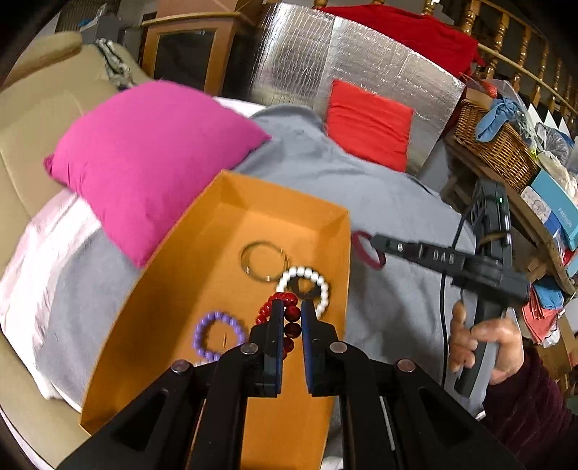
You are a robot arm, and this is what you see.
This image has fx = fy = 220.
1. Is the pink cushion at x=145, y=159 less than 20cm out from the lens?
No.
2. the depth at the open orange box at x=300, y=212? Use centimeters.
33.1cm.
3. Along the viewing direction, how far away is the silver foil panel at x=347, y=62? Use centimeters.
70.6cm.
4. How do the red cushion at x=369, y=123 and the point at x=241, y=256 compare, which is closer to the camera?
The point at x=241, y=256.
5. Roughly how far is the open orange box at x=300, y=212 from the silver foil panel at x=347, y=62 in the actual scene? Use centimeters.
90.1cm.
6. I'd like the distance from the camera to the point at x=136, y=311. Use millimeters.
171mm.
